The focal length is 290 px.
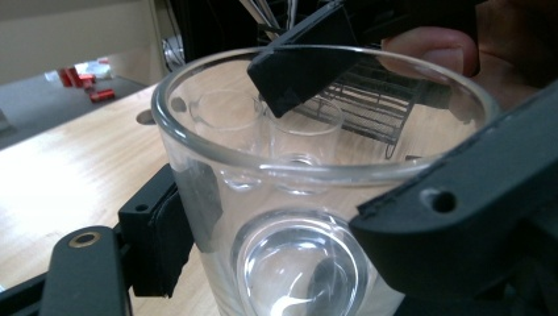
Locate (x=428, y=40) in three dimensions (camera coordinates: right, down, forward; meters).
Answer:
(0.052, -0.041, 0.099)

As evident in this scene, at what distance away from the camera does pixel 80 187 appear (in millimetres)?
295

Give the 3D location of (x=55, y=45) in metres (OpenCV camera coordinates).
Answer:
(-1.034, -0.522, 1.316)

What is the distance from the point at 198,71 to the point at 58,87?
2.405 m

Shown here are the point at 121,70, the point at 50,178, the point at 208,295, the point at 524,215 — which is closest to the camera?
the point at 524,215

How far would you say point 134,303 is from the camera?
0.207 m

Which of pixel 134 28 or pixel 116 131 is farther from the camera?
pixel 134 28

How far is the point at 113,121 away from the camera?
15.71 inches

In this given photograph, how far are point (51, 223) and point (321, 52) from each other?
28.8 cm

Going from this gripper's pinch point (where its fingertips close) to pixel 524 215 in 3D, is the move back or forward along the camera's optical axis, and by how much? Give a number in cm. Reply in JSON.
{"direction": "back", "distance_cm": 7.7}

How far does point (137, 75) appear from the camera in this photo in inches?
79.55

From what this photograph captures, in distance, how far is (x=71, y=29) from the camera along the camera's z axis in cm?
134.9

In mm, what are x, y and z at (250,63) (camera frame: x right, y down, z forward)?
(-10, -32, 98)

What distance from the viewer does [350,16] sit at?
0.099 metres

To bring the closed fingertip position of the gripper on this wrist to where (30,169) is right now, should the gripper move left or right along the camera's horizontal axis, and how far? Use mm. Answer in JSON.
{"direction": "left", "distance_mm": 284}

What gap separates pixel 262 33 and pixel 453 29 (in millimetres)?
286

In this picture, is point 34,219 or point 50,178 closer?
point 34,219

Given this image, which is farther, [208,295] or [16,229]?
[16,229]

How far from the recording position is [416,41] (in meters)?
0.099

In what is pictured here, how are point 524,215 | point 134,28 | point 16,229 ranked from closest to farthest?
point 524,215
point 16,229
point 134,28

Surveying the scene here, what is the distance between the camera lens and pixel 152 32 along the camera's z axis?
172.0 cm

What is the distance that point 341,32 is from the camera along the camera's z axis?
0.101 m

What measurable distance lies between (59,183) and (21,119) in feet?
5.877

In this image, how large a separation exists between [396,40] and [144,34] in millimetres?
1931

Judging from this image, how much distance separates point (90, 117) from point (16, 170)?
0.389ft

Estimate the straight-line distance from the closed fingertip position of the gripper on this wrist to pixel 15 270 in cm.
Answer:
25.3

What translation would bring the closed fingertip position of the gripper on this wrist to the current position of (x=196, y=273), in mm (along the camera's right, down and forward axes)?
(-74, 84, 113)
